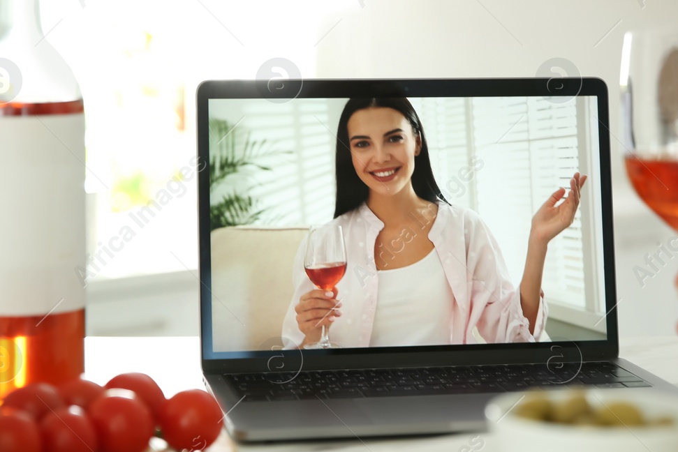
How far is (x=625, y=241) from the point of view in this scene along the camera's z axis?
9.47 ft

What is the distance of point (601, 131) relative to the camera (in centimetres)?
101

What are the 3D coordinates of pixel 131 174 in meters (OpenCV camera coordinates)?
(-0.50, -0.13, 2.57)

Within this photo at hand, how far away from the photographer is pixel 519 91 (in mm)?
1024

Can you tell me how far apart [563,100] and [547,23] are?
7.78 ft

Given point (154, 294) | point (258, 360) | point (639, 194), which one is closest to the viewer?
point (639, 194)

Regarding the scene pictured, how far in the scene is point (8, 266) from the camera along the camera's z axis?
754 mm

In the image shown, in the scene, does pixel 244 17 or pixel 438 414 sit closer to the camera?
pixel 438 414

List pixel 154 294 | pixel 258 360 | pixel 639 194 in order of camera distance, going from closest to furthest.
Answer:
pixel 639 194
pixel 258 360
pixel 154 294

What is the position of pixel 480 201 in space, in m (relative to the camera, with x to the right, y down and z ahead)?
(0.13, -0.02, 0.97)

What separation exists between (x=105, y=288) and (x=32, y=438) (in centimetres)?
161

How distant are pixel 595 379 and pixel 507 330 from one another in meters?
0.11

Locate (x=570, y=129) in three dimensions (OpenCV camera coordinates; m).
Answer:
(0.23, -0.10, 1.01)

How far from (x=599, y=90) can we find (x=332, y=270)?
0.33m

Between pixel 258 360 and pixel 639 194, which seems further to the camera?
pixel 258 360

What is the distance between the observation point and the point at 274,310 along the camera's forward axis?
0.94 meters

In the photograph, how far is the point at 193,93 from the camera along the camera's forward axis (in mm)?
2739

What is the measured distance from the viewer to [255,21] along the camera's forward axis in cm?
274

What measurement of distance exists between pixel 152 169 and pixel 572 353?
182 cm

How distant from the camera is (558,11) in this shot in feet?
10.9

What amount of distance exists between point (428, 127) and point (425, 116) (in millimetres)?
13

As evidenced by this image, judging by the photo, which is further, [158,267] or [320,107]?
[158,267]

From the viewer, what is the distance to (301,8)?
9.26 feet
